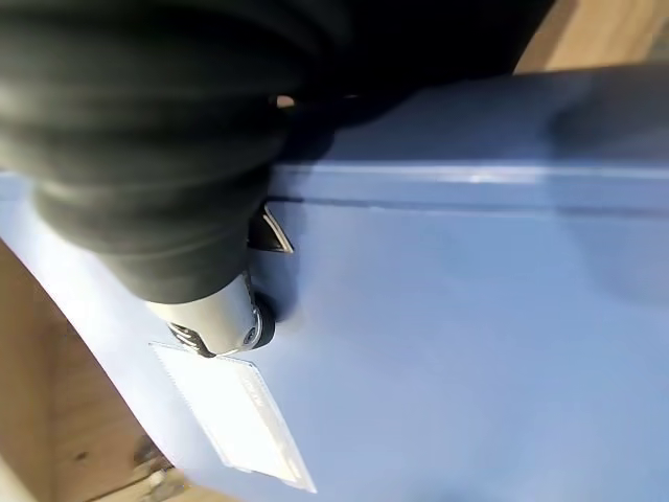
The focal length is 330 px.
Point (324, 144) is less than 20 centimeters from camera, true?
yes
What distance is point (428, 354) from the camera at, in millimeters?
99 millimeters
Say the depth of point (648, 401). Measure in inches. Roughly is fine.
3 inches
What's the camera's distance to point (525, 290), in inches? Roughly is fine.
3 inches
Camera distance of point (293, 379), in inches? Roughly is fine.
5 inches
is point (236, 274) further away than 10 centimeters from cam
no
